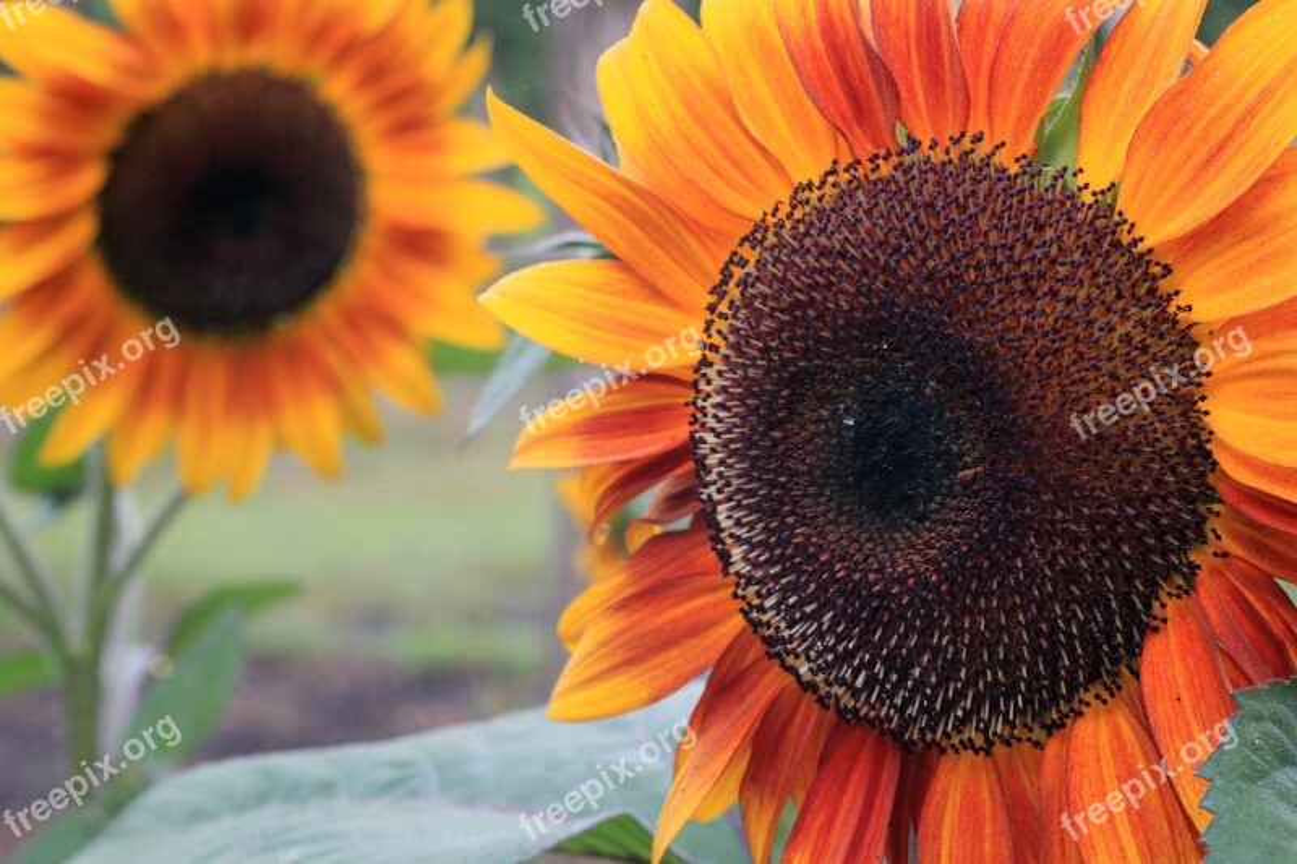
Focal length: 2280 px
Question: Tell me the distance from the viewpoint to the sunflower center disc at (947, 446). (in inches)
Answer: 16.6 inches

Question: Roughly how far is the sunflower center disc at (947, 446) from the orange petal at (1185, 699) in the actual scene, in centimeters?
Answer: 6.3 centimeters

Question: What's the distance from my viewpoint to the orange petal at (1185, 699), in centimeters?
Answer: 40.2 centimeters

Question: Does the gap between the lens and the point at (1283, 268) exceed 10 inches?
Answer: yes

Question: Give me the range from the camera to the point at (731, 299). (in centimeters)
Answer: 45.7 centimeters

